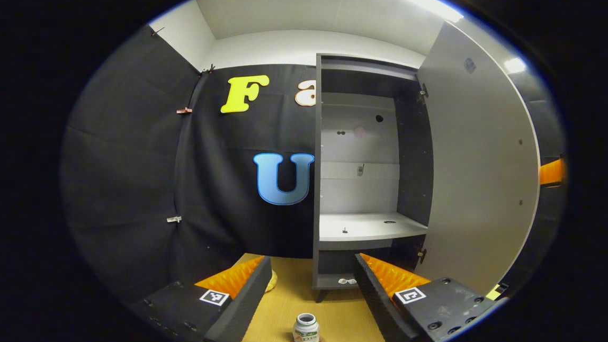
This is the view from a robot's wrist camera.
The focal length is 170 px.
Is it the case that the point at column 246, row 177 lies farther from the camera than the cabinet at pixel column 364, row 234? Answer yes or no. yes
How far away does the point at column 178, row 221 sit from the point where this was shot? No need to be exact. 70 centimeters
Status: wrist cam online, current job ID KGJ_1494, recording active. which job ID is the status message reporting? The reported job ID is KGJ_1494.
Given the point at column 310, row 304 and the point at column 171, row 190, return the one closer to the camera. the point at column 310, row 304
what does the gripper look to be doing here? Possibly approaching a small open bottle
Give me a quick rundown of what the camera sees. A grey cabinet stands with its door open, showing mostly empty white shelving inside. To its left, a dark fabric backdrop has colorful letters on it, including a yellow F and a blue U. Two gripper jaws with orange inner faces and printed markers reach in from the bottom, with a small open bottle between them.
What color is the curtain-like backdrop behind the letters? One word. Black
